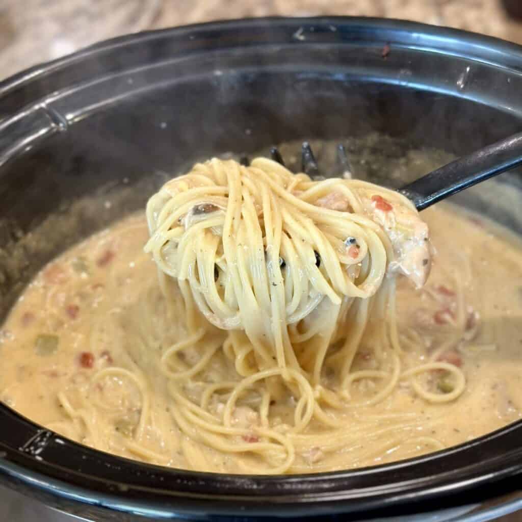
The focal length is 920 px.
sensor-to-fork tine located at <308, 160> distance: 47 cm
